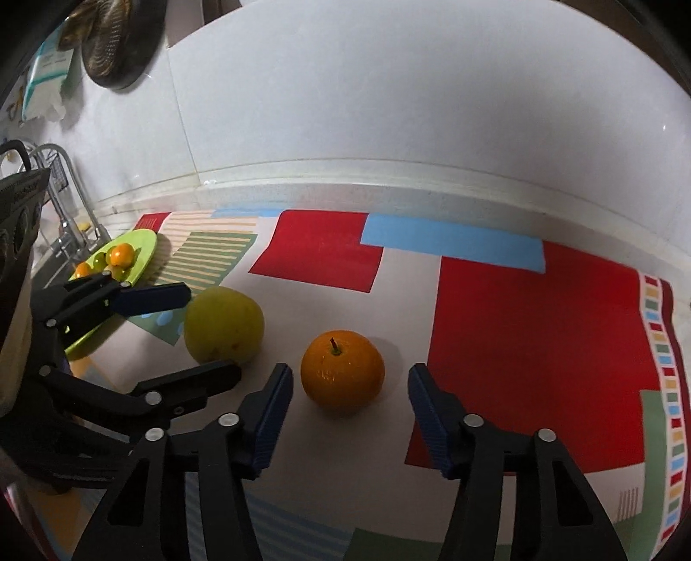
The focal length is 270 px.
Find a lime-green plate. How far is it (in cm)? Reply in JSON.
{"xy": [142, 240], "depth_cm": 26.4}
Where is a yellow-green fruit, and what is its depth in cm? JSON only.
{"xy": [224, 322], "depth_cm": 12.6}
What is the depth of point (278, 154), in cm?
23.9
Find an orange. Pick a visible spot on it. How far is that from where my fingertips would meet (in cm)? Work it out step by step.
Where the fingertips would meet: pixel (351, 370), depth ≈ 12.9 cm
Orange: pixel (341, 369), depth ≈ 11.2 cm
Ahead = object depth − fingertip depth = 11.2 − 12.9 = -1.7 cm
Right of the fingertips ≈ -0.4 cm
Down from the fingertips ≈ -0.5 cm
Total distance = √(ahead² + right² + down²) = √((-1.7)² + (-0.4)² + (-0.5)²) = 1.8 cm
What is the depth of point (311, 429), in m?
0.124
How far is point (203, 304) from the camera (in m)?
0.130
